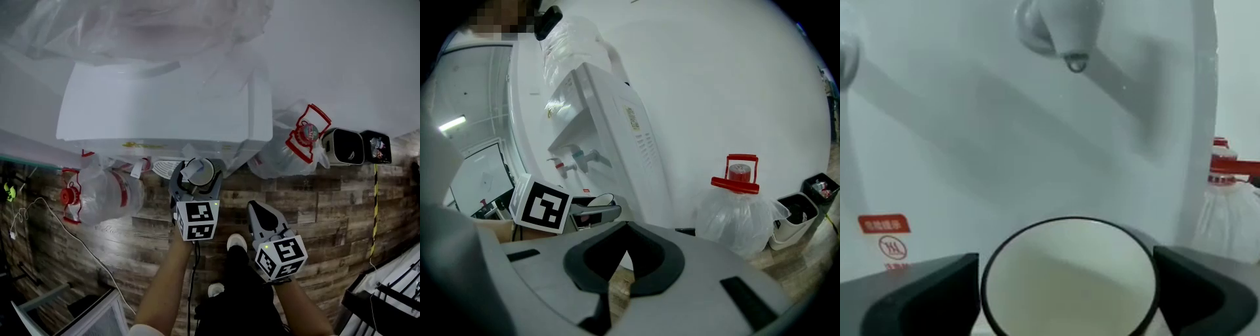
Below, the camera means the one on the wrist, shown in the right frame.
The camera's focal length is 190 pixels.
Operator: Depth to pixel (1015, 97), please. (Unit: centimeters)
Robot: Roughly 8cm.
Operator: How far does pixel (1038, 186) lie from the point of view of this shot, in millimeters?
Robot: 97mm from the camera.
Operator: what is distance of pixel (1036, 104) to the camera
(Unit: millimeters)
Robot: The depth is 86mm.
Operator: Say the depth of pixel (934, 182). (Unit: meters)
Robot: The depth is 0.09m.
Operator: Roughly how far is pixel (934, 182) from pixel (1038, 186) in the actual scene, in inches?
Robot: approx 2in
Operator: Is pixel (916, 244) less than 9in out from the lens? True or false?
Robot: True
